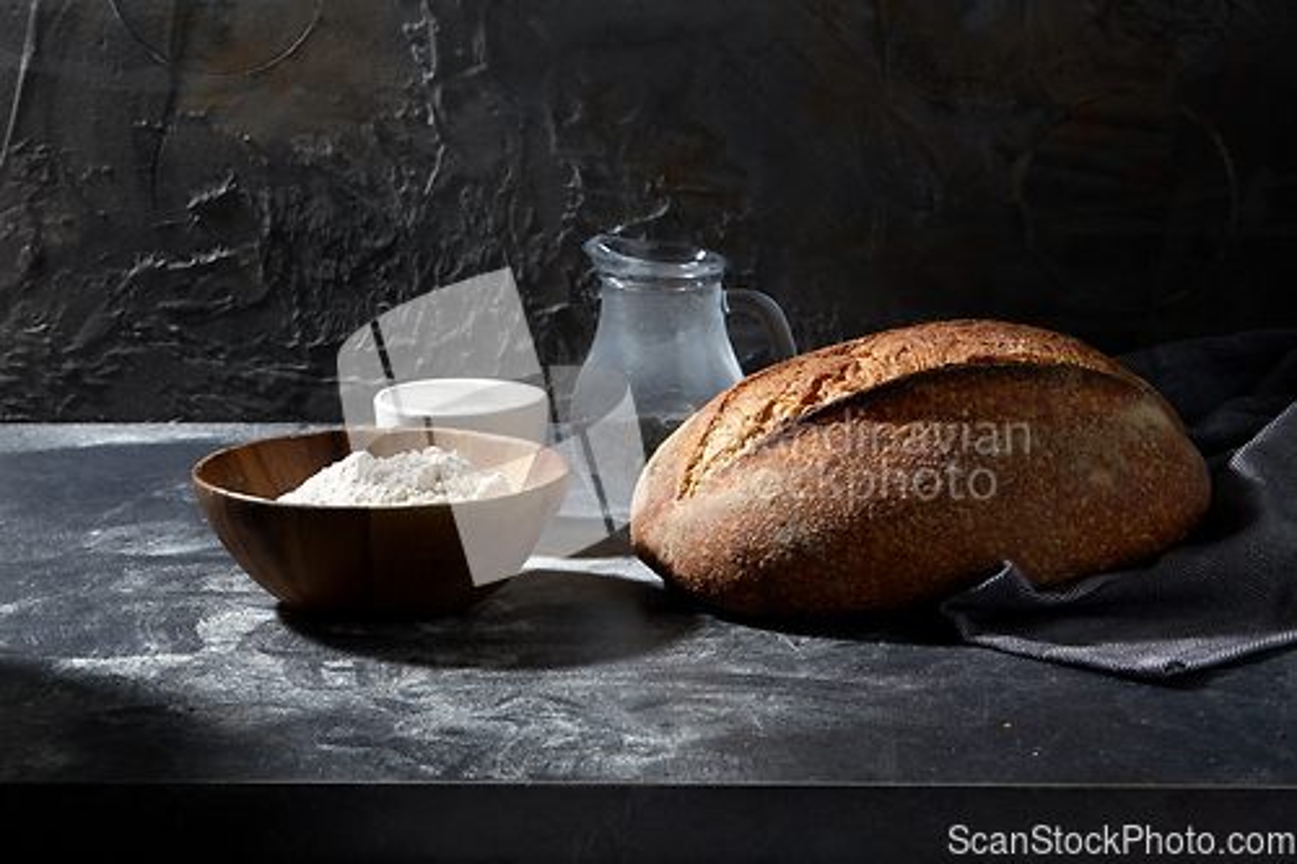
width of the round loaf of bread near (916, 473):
14.2 cm
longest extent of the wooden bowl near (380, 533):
17.8 cm
